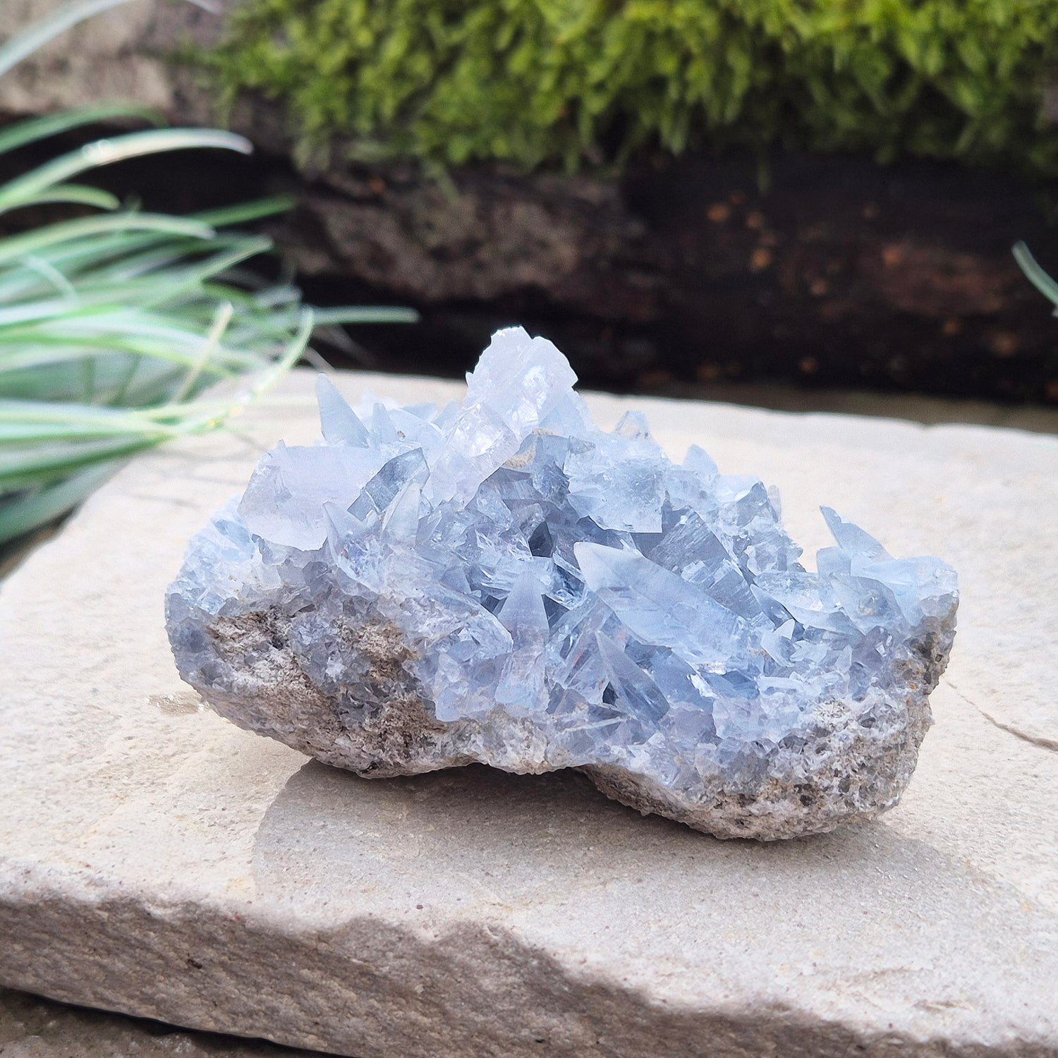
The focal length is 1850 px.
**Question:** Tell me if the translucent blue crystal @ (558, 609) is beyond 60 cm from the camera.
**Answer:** No.

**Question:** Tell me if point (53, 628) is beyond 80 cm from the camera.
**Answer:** No.

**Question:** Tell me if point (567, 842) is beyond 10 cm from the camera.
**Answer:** Yes.

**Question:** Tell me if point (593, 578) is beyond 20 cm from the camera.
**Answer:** Yes.

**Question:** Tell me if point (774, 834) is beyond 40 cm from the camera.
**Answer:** No.

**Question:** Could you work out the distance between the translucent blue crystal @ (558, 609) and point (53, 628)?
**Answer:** 4.6 in or so.

